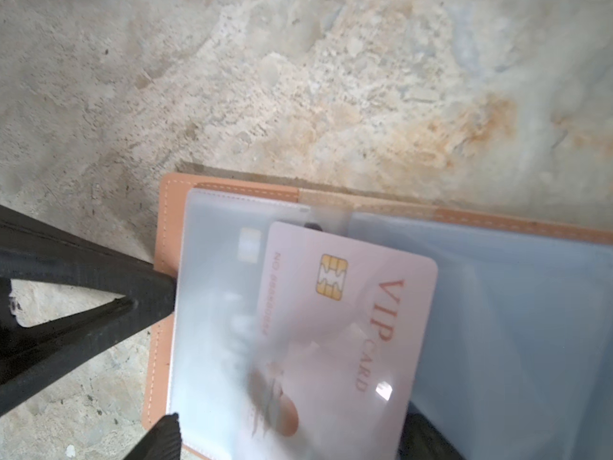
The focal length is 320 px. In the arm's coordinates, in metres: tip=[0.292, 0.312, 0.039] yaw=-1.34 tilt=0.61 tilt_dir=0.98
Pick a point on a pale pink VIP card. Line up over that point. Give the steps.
Pale pink VIP card: at (343, 338)
Where the gripper would land: (293, 426)
Error right in the picture ≈ 0.016 m
Error up in the picture ≈ 0.028 m
Picture right, in the arm's axes = (cos(yaw), sin(yaw)) = (cos(-1.34), sin(-1.34)) = (0.229, -0.973)
Picture up, in the arm's axes = (-sin(yaw), cos(yaw)) = (0.973, 0.229)
Move = error right · picture right + error up · picture up = 0.016 · (0.229, -0.973) + 0.028 · (0.973, 0.229) = (0.031, -0.009) m
Goal = tip + move = (0.292, 0.312) + (0.031, -0.009) = (0.323, 0.303) m
Distance to move = √(0.031² + (-0.009)²) = 0.032 m
Lined up to begin with (within 0.02 m)? 0.032 ≥ 0.02, so no
